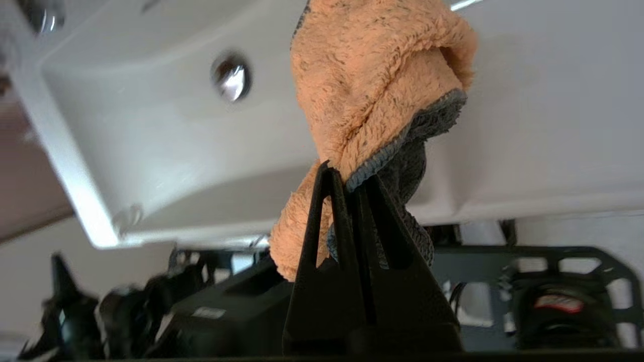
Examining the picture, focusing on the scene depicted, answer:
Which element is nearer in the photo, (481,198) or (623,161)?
(623,161)

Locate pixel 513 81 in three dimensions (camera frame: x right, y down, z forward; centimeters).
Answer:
(16.9, -9.2, 28.3)

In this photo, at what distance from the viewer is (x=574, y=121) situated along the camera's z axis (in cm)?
27.2

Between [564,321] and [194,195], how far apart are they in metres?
0.580

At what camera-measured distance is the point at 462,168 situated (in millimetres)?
333

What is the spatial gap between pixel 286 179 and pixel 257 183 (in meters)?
0.067

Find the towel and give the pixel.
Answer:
(372, 75)

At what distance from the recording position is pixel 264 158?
0.528 m

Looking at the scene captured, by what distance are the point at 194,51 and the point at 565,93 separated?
48.8 centimetres

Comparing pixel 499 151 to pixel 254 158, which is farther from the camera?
pixel 254 158

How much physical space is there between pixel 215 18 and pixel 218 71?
10.9cm

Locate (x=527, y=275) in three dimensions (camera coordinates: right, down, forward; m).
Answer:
(0.236, 0.105, 0.369)

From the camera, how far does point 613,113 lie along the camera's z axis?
0.258 m

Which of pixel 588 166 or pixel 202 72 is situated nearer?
pixel 588 166

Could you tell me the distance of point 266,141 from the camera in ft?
1.696

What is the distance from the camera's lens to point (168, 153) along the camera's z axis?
613mm

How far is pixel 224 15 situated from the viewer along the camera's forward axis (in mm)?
426

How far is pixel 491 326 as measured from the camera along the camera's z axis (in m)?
0.400
